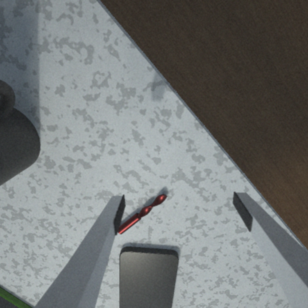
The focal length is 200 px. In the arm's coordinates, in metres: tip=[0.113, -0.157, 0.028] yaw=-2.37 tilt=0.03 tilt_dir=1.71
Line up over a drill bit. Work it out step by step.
Drill bit: at (141, 214)
Spot straight below the gripper: (175, 162)
Offset right in the picture ≈ -0.038 m
Offset up in the picture ≈ -0.059 m
Picture right, in the arm's axes = (cos(yaw), sin(yaw)) = (cos(-2.37), sin(-2.37)) = (-0.717, -0.697)
Picture up, in the arm's axes = (-sin(yaw), cos(yaw)) = (0.697, -0.717)
Move = offset right × picture right + offset up × picture up = -0.038 × (-0.717, -0.697) + (-0.059) × (0.697, -0.717) = (-0.014, 0.069) m
New position = tip + move = (0.113, -0.157) + (-0.014, 0.069) = (0.099, -0.088) m
Length of the move = √((-0.014)² + 0.069²) = 0.070 m
Lined up to begin with (within 0.02 m)? 0.070 ≥ 0.02, so no
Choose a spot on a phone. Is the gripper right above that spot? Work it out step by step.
Phone: at (147, 277)
Spot straight below the gripper: (175, 162)
Offset right in the picture ≈ -0.036 m
Offset up in the picture ≈ -0.156 m
Picture right, in the arm's axes = (cos(yaw), sin(yaw)) = (cos(-2.37), sin(-2.37)) = (-0.717, -0.697)
Picture up, in the arm's axes = (-sin(yaw), cos(yaw)) = (0.697, -0.717)
Move = offset right × picture right + offset up × picture up = -0.036 × (-0.717, -0.697) + (-0.156) × (0.697, -0.717) = (-0.083, 0.137) m
New position = tip + move = (0.113, -0.157) + (-0.083, 0.137) = (0.030, -0.020) m
Length of the move = √((-0.083)² + 0.137²) = 0.160 m
Lined up (within 0.02 m)? 0.160 ≥ 0.02, so no
